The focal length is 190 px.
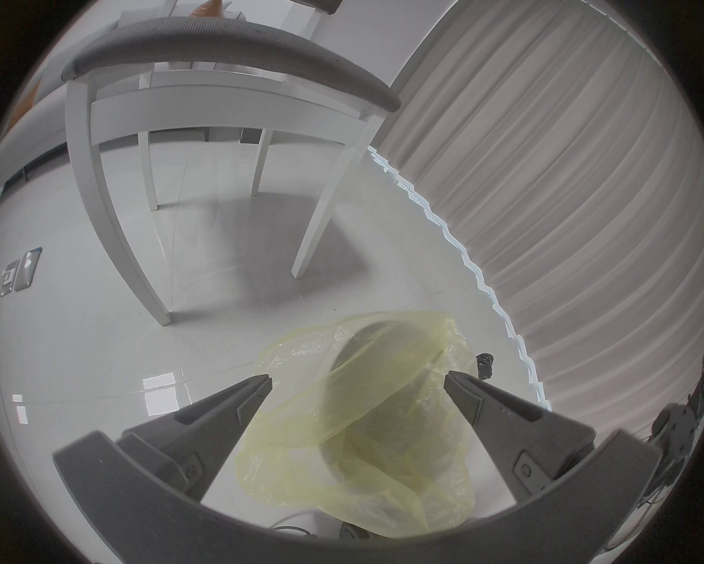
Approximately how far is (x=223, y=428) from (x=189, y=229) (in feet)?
1.873

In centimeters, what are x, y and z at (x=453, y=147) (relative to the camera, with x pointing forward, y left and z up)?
(109.6, -72.5, 98.2)

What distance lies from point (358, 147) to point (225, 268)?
0.396m

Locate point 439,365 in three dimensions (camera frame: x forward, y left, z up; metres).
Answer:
(0.258, -0.129, -0.122)

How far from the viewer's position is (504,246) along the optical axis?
1.036m

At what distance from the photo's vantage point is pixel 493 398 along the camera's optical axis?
57mm

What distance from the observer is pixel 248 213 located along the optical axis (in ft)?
1.755

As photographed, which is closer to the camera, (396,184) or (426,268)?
(426,268)

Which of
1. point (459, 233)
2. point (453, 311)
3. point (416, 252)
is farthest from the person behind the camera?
point (459, 233)

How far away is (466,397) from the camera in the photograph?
71mm

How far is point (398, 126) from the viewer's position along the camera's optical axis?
1.369 meters

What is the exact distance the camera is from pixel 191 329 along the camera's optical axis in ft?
1.005

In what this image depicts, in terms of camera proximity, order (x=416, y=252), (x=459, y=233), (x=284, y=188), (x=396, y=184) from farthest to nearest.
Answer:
1. (x=396, y=184)
2. (x=459, y=233)
3. (x=416, y=252)
4. (x=284, y=188)

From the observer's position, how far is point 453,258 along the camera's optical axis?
1.115 m

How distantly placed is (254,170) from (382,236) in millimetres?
563

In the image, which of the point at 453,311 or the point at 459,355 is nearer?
the point at 459,355

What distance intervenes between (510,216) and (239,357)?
1.481m

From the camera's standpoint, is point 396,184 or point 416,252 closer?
point 416,252

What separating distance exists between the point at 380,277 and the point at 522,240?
1.036m

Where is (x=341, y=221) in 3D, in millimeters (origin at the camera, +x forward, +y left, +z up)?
(735, 49, 246)

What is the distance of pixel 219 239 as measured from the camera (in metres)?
0.440

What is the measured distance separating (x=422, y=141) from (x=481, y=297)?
128.9 cm

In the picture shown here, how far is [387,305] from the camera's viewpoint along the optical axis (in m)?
0.601
